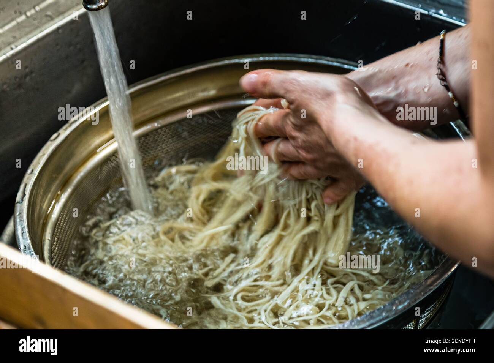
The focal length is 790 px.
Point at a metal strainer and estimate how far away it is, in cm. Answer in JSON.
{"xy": [159, 147], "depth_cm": 70.0}
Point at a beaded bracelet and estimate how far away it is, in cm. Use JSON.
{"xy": [444, 76], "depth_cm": 57.3}
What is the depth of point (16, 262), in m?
0.444
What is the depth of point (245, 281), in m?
0.615
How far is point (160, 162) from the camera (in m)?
0.700
